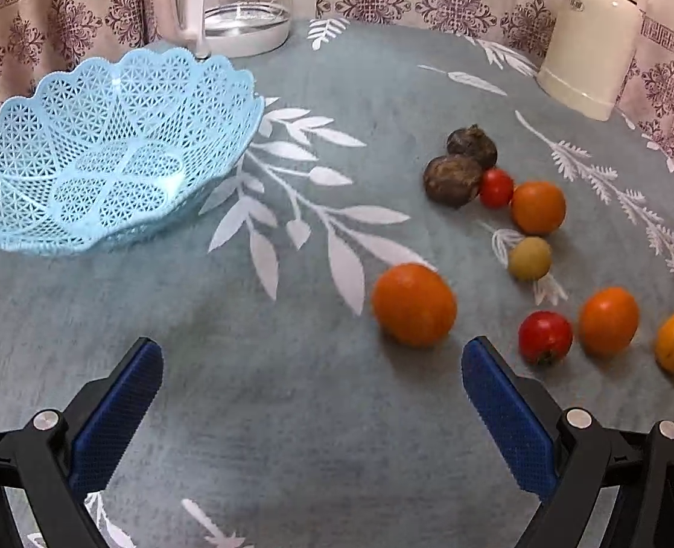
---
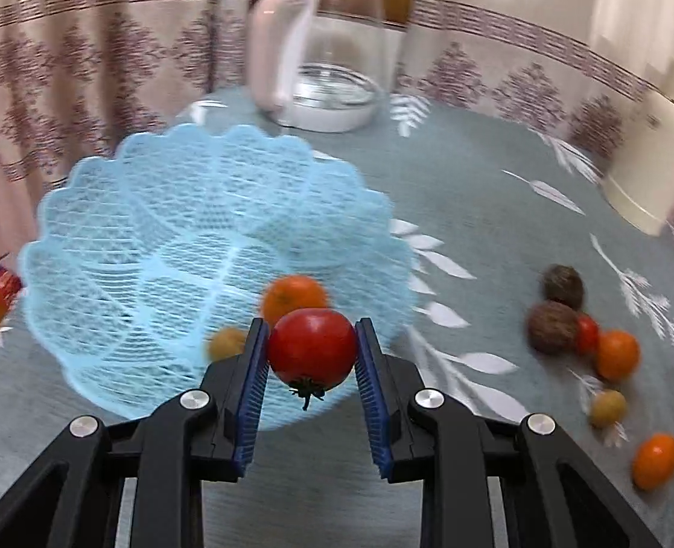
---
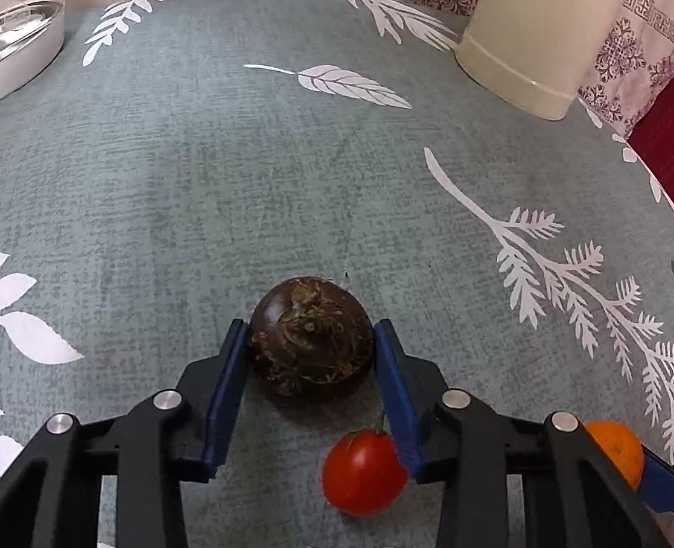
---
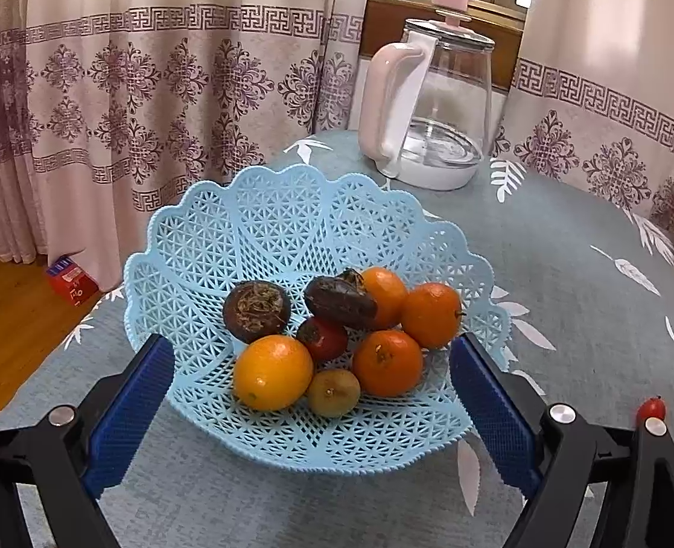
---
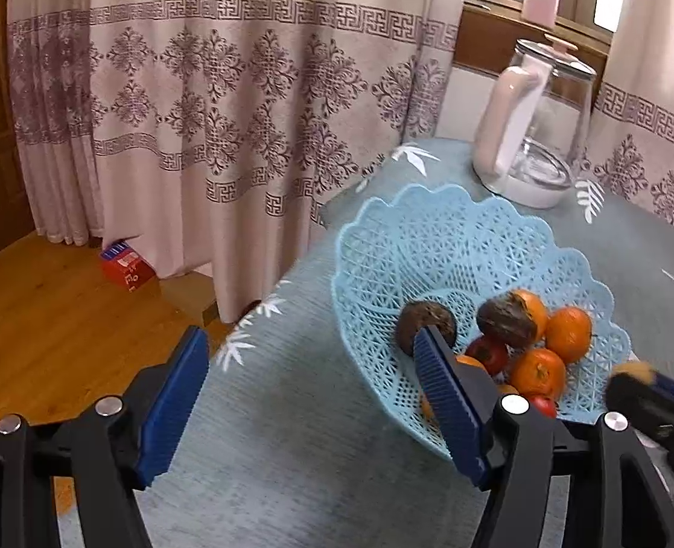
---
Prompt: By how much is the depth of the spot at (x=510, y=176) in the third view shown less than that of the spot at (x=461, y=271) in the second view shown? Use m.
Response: 0.073 meters

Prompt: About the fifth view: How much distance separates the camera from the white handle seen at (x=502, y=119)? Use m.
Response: 0.334 meters

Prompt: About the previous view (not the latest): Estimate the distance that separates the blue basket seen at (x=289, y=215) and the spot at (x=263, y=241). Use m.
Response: 0.028 meters

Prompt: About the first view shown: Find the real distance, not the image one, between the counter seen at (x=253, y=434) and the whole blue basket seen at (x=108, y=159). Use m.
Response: 0.222 meters

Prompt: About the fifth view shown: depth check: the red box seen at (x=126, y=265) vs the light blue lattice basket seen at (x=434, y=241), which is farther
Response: The red box

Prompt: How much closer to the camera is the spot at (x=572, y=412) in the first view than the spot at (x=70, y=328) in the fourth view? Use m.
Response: 0.912 meters

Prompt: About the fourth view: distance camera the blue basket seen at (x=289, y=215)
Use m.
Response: 0.274 meters

